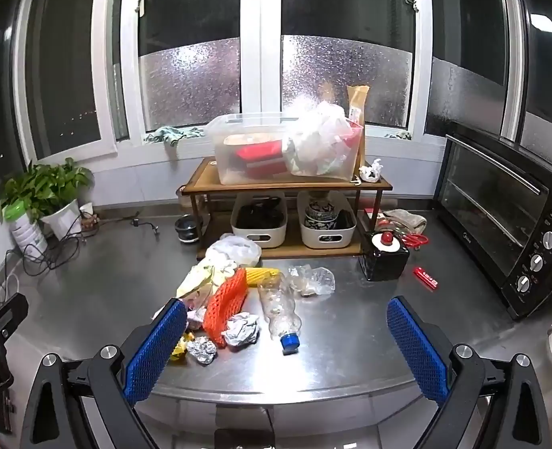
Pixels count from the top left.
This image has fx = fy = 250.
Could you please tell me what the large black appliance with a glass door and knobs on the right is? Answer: A toaster oven
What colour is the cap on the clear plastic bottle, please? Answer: Blue
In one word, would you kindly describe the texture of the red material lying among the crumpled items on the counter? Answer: Mesh
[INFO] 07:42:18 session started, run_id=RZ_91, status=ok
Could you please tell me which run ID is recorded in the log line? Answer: RZ_91
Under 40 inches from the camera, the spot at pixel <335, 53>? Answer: yes
